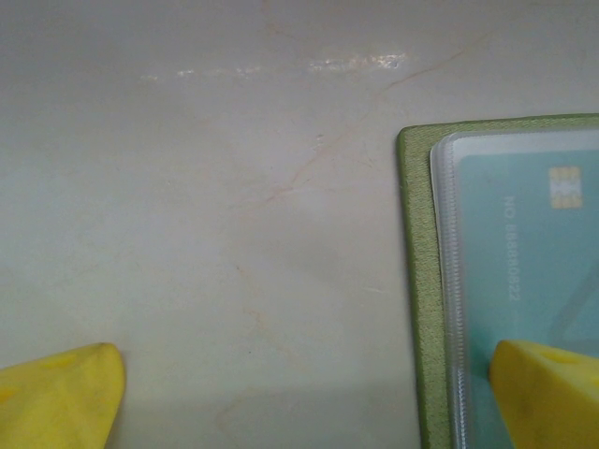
| camera depth of the teal card at <533, 253> | 96 millimeters |
| the spot at <74, 260> / the teal card at <533, 253> distance | 121 millimeters |
| estimated depth of the spot at <74, 260> | 96 millimeters |
| distance from camera to the spot at <91, 109> | 99 millimeters |
| viewer distance to the spot at <242, 360> | 96 millimeters |
